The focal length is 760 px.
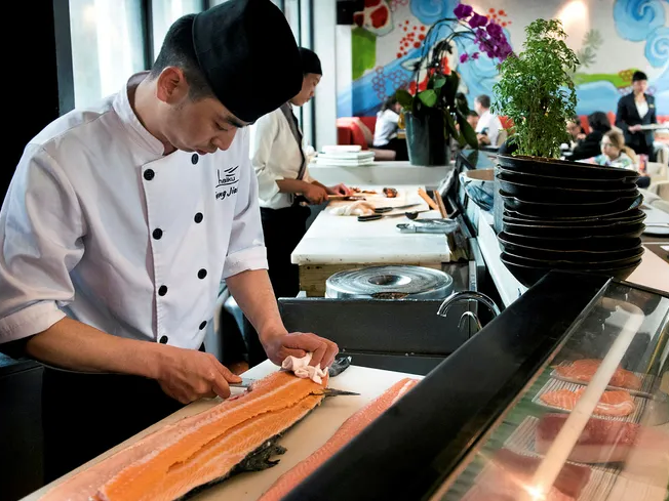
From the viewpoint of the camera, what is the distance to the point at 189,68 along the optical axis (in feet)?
5.04

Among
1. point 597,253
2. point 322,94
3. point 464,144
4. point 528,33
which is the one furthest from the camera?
point 322,94

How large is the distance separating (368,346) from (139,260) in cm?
80

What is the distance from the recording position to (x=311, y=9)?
1199 centimetres

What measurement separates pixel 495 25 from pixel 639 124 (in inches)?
343

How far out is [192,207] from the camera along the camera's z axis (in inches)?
73.7

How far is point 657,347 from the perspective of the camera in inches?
52.9

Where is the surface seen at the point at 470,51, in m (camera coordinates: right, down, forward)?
(2.39, -3.50, 13.27)

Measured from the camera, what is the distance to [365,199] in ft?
16.3

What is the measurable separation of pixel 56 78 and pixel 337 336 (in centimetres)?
121

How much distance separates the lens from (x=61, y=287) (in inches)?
63.9

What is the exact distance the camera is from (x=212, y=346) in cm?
402

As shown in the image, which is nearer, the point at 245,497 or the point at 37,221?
the point at 245,497

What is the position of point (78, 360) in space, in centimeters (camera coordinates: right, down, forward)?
(-51, 22, 158)

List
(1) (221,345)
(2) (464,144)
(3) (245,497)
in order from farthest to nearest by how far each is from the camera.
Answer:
(2) (464,144) → (1) (221,345) → (3) (245,497)

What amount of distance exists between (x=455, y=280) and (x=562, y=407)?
6.77 ft

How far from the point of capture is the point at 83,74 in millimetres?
3068

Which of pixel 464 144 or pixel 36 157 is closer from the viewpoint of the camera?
pixel 36 157

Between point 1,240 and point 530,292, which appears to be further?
point 1,240

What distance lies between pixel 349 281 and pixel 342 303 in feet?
1.34

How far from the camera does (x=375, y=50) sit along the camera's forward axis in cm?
1427

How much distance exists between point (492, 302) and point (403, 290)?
856mm

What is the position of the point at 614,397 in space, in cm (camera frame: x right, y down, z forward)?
(42, 22, 112)
